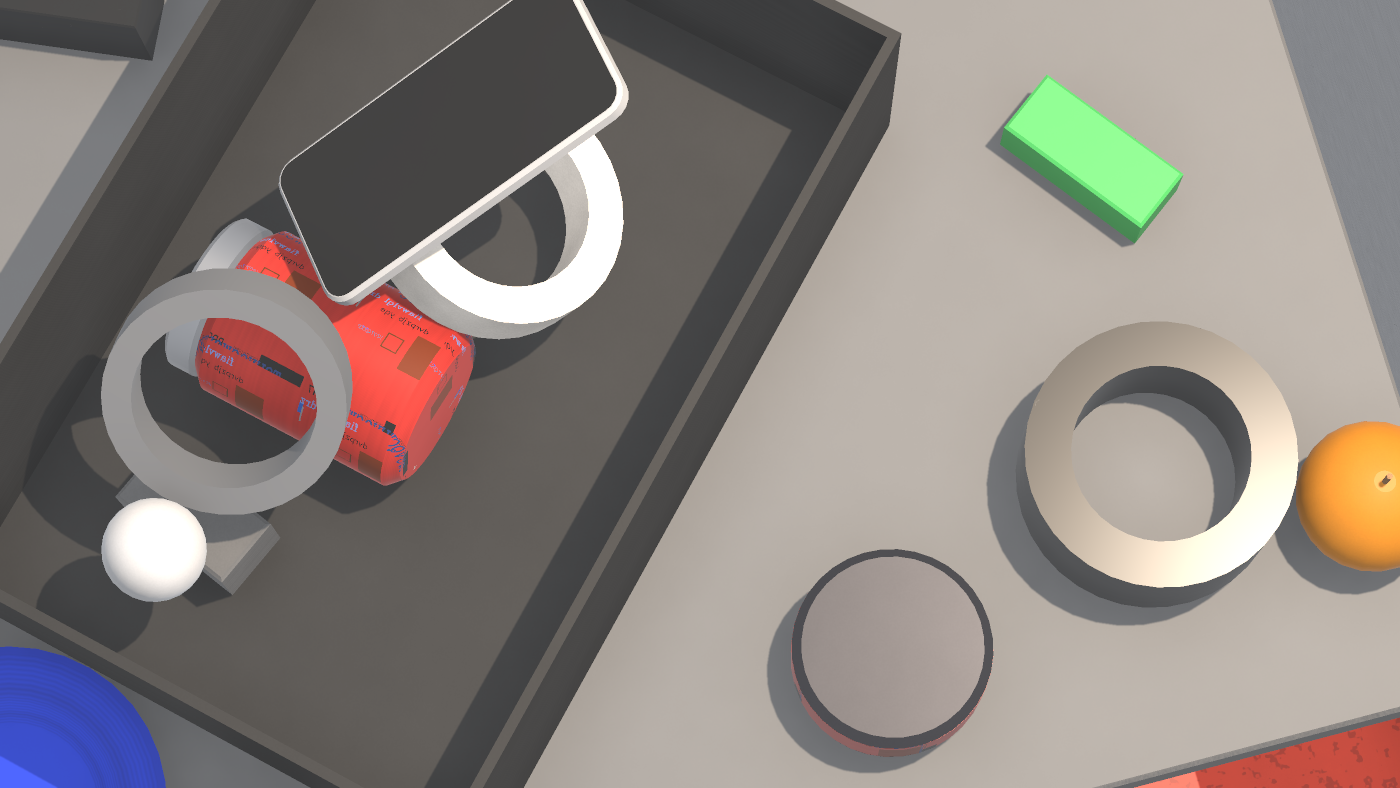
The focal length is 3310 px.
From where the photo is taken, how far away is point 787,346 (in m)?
1.459

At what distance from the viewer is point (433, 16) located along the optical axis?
4.904ft

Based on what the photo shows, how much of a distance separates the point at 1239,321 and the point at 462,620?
36.5cm

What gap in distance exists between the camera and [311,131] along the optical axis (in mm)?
1483

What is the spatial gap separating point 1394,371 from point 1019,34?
493 millimetres

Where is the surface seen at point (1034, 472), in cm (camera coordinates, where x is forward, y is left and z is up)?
(139.5, -14.1, -3.3)

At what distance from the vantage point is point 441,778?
141.3 centimetres

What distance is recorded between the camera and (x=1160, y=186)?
4.746ft

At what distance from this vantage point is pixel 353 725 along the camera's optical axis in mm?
1419

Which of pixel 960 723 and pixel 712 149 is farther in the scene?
pixel 712 149

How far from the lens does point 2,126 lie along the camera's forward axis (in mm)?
1488

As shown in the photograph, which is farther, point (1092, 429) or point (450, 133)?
point (1092, 429)

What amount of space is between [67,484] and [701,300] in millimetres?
289

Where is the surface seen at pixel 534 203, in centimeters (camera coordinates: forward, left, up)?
(147.3, 7.4, 8.5)

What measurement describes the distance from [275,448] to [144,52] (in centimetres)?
19.1

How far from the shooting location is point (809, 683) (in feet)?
4.554

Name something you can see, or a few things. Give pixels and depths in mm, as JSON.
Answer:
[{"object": "block", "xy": [1090, 158], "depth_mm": 1450}]
